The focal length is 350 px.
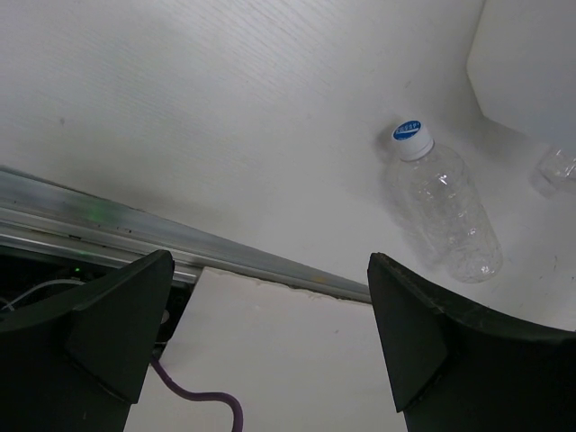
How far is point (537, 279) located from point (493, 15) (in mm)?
426

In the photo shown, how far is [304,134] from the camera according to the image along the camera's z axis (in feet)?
1.011

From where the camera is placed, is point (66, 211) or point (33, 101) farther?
point (66, 211)

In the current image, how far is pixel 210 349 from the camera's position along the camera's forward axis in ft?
1.245

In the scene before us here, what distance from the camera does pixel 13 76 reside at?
0.734ft

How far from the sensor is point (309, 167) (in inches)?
12.77

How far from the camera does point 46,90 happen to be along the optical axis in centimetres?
23.2

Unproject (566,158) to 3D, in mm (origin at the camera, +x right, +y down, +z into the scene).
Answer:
(357, -76, 437)

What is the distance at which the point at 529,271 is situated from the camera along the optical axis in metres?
0.528

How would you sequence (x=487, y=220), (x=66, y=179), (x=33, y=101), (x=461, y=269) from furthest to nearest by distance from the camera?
(x=461, y=269)
(x=487, y=220)
(x=66, y=179)
(x=33, y=101)

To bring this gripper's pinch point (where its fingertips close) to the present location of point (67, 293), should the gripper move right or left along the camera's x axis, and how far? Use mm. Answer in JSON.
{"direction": "left", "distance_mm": 54}

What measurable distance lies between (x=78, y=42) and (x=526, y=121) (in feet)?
1.203

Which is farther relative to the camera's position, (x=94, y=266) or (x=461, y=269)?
(x=461, y=269)

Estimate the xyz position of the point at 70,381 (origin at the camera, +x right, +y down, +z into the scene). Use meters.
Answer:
(-0.048, 0.037, 0.080)

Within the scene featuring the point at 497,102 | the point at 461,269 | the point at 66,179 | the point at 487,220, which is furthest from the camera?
the point at 461,269

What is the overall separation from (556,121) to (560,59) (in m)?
0.052

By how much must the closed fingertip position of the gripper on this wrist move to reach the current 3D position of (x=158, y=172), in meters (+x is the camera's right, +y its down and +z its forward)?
(-0.092, -0.054, 0.132)

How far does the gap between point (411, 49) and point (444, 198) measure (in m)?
0.138

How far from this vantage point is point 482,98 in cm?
34.2

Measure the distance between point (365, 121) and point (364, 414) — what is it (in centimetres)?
46.0

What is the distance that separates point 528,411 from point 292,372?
418mm

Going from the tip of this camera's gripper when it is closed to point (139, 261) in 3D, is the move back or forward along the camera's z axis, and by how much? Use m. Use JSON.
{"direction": "back", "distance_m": 0.021}

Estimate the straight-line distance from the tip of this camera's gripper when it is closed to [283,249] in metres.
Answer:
0.208

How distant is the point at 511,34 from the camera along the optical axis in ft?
0.940

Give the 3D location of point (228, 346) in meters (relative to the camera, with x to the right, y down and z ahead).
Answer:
(-0.058, 0.139, 0.386)

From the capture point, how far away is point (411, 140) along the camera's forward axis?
0.300 metres

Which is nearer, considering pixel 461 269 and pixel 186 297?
pixel 186 297
